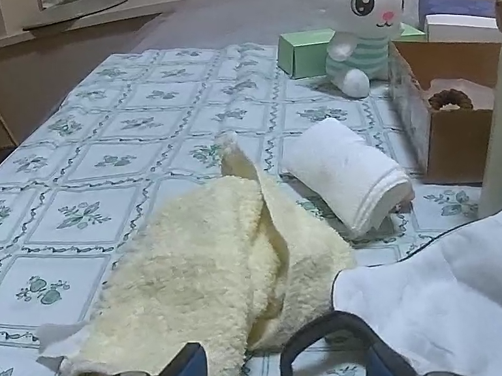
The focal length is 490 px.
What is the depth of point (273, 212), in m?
0.28
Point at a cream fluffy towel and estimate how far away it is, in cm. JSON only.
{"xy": [233, 265], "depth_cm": 22.8}
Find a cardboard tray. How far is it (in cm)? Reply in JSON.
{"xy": [450, 141], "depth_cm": 35.4}
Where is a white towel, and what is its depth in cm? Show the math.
Pixel: (360, 182)
Opposite edges: (323, 199), (373, 148)
Apparent size = √((373 − 323)² + (199 − 148)²) = 71 px
Actual size ≈ 5.0 cm
Depth = focal length × actual size / apparent size = 490 × 5.0 / 71 = 34.5 cm
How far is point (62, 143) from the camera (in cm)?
48.0
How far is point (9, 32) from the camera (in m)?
1.37
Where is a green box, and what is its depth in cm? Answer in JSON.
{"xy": [301, 50], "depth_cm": 58.5}
